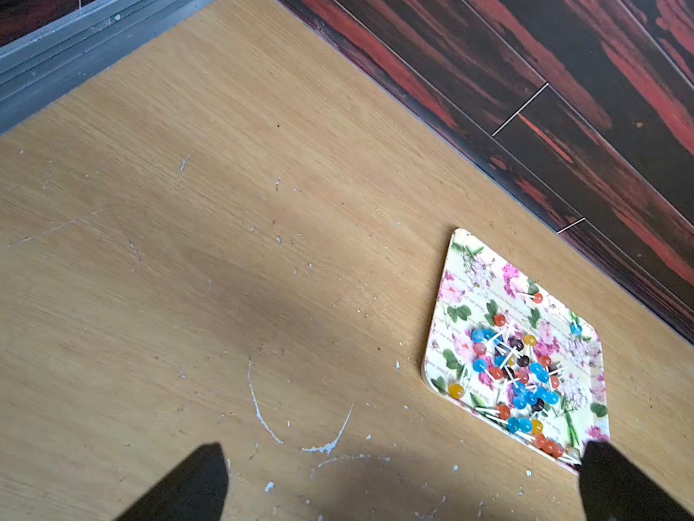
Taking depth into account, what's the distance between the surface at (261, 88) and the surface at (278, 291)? 22.9 centimetres
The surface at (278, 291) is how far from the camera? 34.4 centimetres
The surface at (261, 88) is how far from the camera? 43.2 centimetres
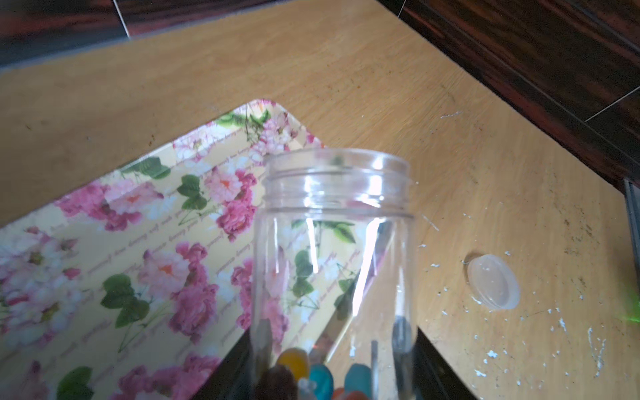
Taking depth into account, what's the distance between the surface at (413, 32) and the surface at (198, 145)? 51.1 centimetres
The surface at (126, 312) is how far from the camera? 14.8 centimetres
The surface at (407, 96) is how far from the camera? 37.1 centimetres
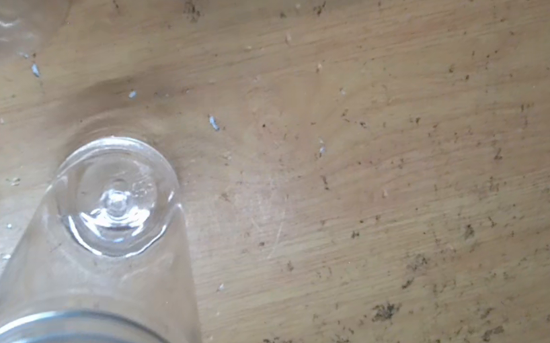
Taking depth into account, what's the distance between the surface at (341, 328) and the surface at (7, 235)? 16.4 centimetres
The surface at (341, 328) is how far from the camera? 23.9 centimetres
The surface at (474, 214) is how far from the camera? 23.7 centimetres
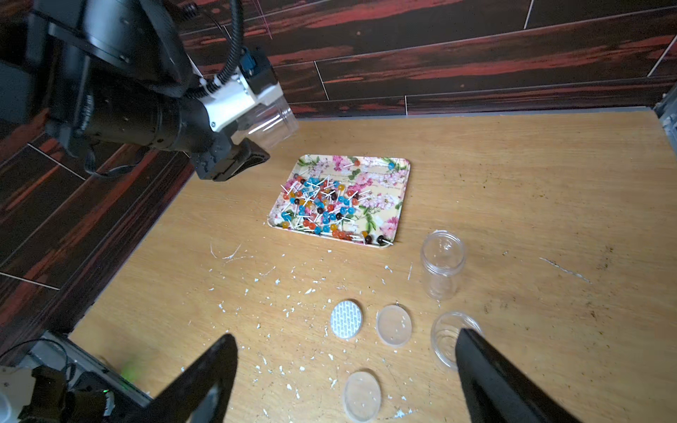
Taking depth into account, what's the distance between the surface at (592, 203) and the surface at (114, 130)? 62.2 centimetres
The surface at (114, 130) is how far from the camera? 18.6 centimetres
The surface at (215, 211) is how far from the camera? 63.6 centimetres
